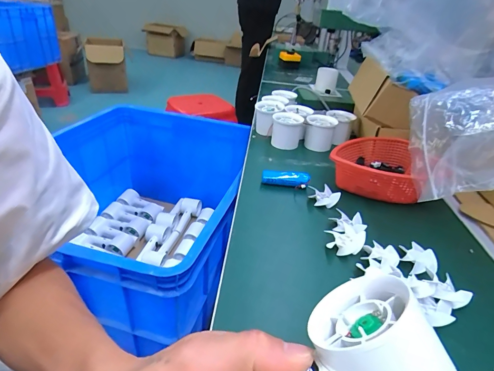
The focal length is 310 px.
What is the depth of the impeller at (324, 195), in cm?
42.9
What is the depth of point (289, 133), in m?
0.553
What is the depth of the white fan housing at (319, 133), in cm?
58.2
